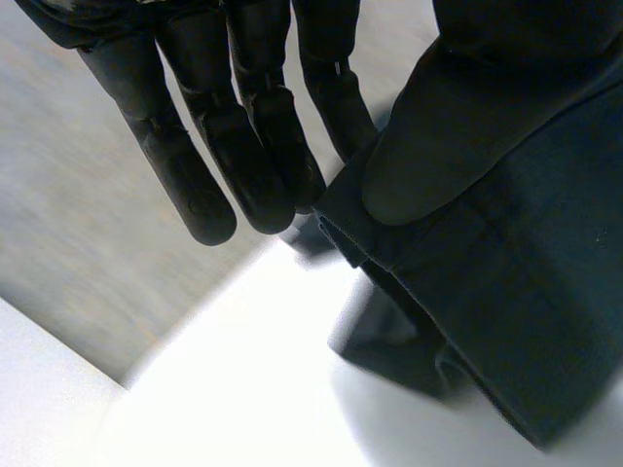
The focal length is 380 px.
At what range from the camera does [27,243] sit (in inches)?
22.17

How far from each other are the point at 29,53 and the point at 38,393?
18.19 inches

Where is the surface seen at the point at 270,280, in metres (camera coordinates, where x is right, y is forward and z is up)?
(-0.055, 0.500, -0.057)

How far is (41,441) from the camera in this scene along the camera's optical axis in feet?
1.52

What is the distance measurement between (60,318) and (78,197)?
194 millimetres

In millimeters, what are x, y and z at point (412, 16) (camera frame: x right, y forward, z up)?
(168, 638, 372)

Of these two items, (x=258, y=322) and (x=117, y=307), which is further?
(x=117, y=307)

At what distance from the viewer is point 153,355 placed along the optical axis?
622 millimetres

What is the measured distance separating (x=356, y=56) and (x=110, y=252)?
50.6cm

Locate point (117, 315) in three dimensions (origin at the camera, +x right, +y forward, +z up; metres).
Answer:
(-0.316, 0.614, -0.128)

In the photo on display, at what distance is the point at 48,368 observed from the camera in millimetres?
546

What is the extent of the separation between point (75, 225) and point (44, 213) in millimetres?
44

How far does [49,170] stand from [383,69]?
1.784ft

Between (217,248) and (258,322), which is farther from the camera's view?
(217,248)

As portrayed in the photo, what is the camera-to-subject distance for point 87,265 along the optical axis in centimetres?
58.9

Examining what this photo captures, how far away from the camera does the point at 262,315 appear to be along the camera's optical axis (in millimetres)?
437

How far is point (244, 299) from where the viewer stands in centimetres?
51.8

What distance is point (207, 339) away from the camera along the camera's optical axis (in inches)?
19.92

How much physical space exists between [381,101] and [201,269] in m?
0.42

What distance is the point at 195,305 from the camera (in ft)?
2.10

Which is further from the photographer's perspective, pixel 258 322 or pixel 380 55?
pixel 380 55
